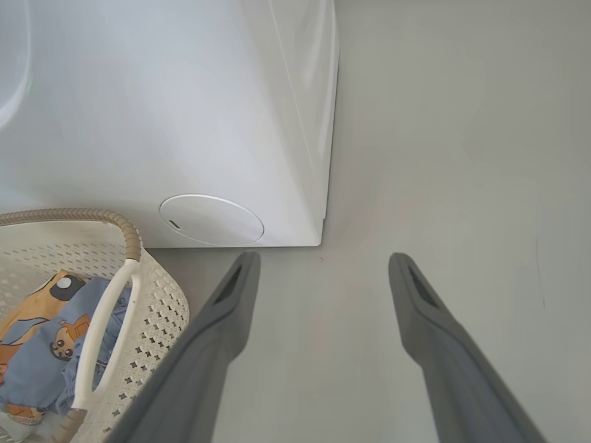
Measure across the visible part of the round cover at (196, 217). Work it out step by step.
Real span ≈ 10.6 cm
Opposite edges: (159, 207), (261, 236)
Span in pixels = √((261 − 159)² + (236 − 207)²) = 106 px
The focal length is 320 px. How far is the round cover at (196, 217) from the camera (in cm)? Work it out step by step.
Depth = focal length × real span ÷ span in pixels = 320 × 10.6 ÷ 106 = 32.0 cm
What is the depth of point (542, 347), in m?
0.30
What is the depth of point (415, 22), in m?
0.60
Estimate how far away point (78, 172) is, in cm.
28.8
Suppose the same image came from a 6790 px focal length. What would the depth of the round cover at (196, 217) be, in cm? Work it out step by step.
Depth = focal length × real span ÷ span in pixels = 6790 × 10.6 ÷ 106 = 679.0 cm
